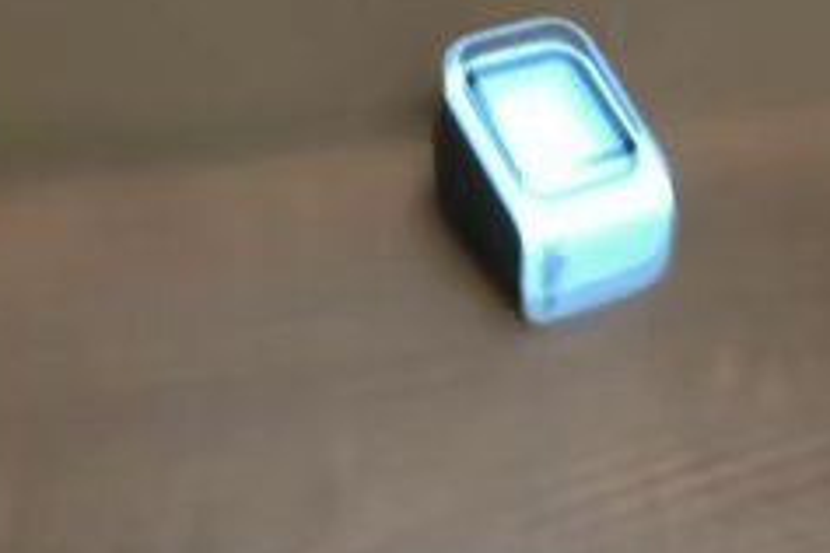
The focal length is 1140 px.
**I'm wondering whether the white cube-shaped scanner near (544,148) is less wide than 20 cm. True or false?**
True

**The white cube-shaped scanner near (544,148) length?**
15.5 cm

